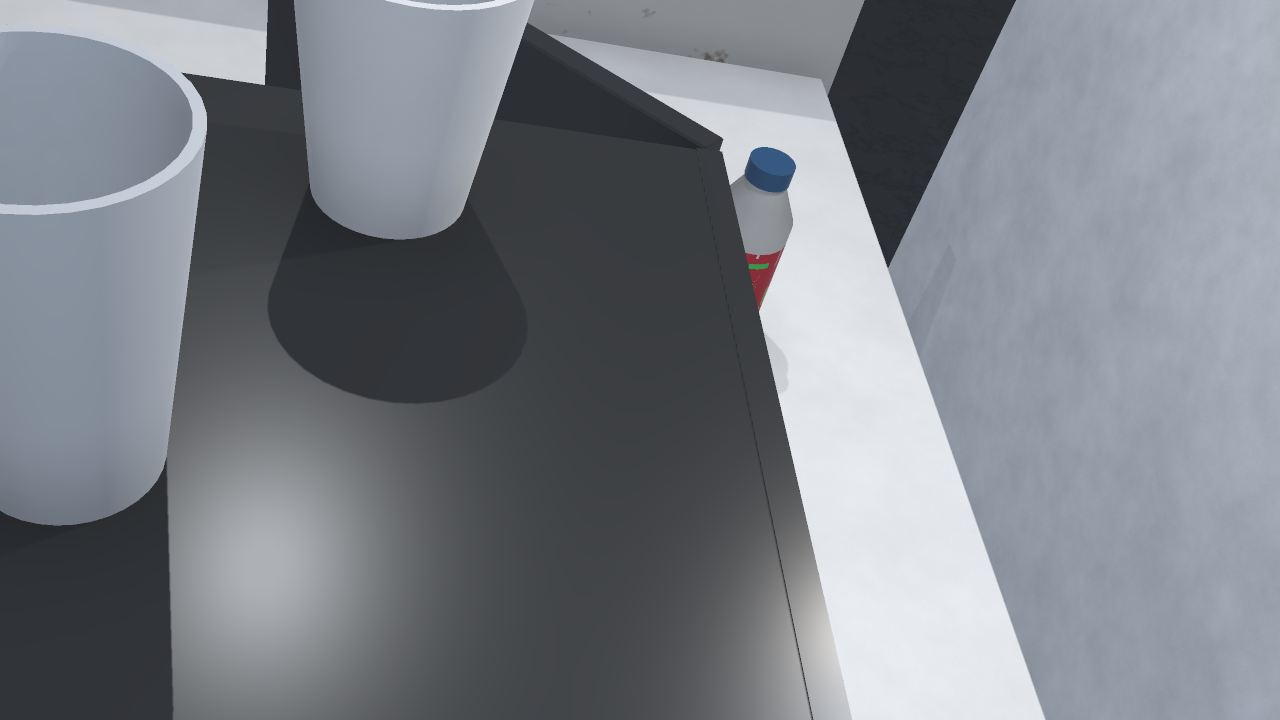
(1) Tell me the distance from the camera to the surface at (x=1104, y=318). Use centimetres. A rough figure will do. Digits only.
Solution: 96
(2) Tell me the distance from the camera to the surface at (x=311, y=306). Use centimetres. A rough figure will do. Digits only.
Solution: 41
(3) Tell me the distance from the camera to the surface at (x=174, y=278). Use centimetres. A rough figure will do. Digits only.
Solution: 29
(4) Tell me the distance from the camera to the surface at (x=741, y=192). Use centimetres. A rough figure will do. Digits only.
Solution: 80
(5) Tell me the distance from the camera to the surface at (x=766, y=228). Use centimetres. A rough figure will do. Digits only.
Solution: 80
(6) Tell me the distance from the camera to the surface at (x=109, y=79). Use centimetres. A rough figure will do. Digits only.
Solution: 30
